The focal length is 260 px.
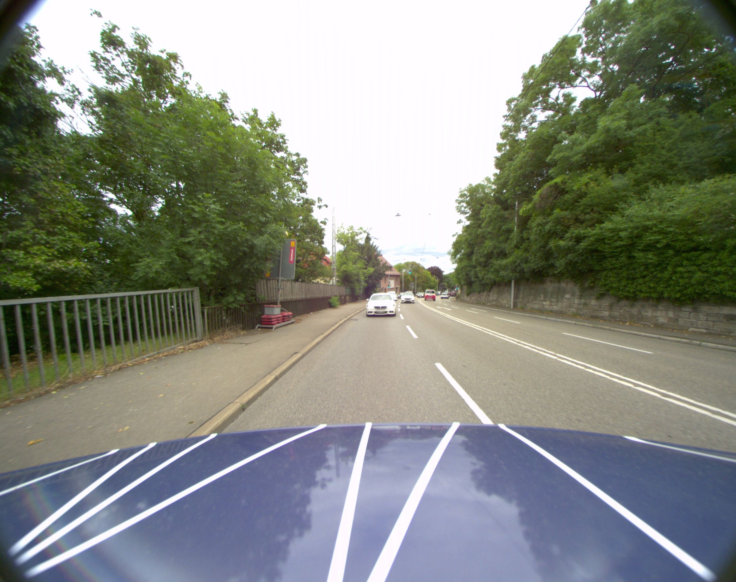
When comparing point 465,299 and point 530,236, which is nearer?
point 530,236

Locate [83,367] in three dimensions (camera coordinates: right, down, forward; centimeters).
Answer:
(-547, 141, 494)

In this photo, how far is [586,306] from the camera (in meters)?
14.3

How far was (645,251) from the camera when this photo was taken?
1073cm

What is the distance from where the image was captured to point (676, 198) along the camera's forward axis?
10.6m

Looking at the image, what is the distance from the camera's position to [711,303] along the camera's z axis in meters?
8.88

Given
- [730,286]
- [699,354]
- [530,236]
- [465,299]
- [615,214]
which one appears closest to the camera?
[699,354]

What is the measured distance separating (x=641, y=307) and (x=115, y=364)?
704 inches

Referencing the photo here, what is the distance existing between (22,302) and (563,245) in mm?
19392

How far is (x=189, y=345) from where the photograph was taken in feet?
20.8

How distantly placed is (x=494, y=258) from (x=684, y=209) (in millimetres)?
16441

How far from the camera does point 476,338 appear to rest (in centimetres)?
886

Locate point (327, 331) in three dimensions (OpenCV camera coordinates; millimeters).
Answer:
(-1620, 1477, 10063)

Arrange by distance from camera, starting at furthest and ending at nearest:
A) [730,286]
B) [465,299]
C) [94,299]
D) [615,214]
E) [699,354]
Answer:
[465,299] > [615,214] > [730,286] > [699,354] > [94,299]

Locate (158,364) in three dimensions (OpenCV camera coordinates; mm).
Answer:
(-4305, 1429, 5259)

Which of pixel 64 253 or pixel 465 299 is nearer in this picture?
pixel 64 253

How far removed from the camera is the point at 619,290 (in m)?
12.1

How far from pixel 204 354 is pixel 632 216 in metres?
16.2

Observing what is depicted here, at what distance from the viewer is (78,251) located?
5480 mm

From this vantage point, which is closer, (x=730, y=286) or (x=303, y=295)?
(x=730, y=286)

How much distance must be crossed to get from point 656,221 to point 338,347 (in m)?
13.0

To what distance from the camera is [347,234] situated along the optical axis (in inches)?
1152

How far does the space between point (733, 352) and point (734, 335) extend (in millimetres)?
1857
